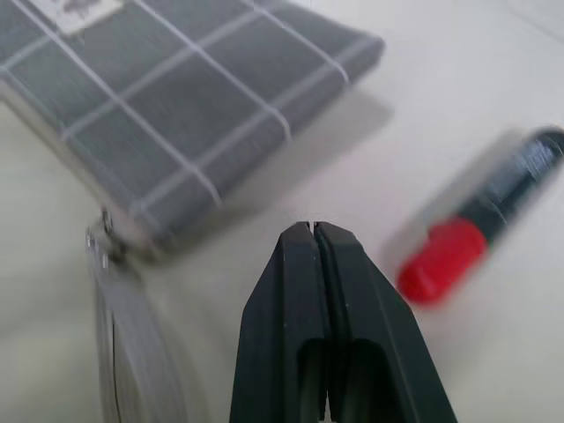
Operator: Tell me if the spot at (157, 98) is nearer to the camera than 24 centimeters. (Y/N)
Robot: Y
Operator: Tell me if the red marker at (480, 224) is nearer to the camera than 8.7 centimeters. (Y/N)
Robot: N
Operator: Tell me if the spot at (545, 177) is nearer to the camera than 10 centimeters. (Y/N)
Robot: N
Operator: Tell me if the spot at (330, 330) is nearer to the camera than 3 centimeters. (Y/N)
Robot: N
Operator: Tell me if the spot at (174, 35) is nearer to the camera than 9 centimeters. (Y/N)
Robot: N
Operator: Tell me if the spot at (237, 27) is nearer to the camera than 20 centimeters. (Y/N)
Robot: Y
